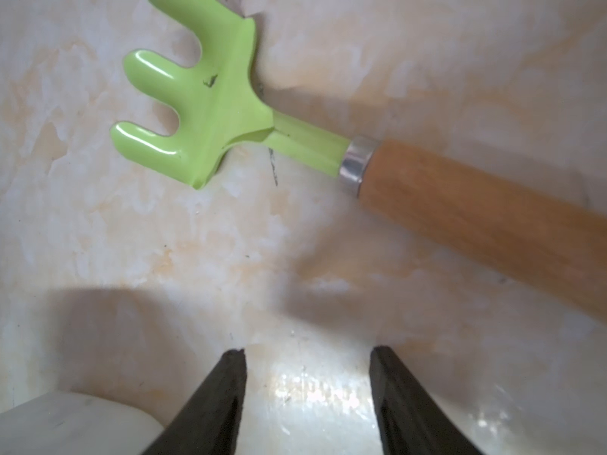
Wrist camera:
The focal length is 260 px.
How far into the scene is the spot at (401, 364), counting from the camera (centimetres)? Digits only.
8.2
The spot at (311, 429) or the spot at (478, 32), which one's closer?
spot at (478, 32)
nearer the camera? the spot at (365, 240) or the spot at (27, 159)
spot at (365, 240)
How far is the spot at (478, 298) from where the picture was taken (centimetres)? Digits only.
8.7
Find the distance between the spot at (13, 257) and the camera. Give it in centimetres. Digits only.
20.3
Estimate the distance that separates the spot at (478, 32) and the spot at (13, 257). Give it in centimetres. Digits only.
32.2
